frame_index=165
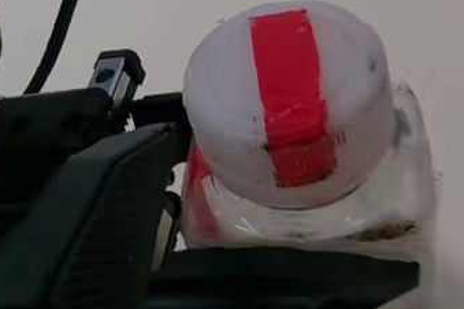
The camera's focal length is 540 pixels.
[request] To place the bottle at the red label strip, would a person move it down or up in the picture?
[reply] up
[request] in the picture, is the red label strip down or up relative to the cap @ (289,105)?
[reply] up
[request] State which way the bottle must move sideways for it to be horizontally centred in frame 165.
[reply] left
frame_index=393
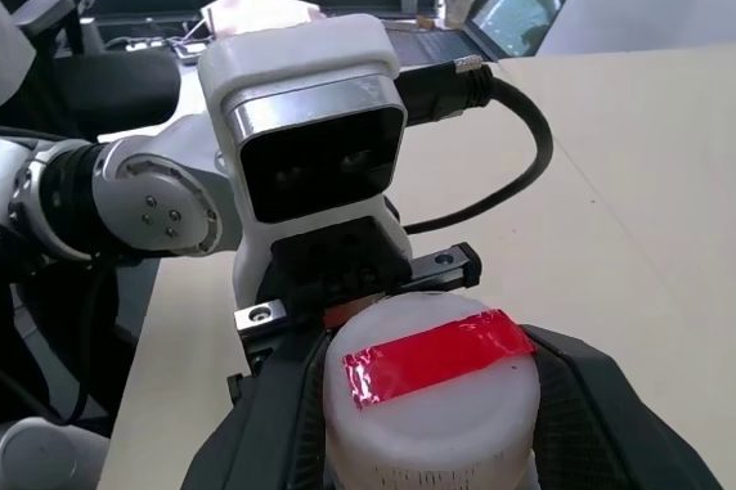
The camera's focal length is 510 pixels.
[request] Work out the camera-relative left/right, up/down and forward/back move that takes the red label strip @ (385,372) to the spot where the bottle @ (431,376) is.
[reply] 7 millimeters to the right, 1 millimeter down and 1 millimeter back
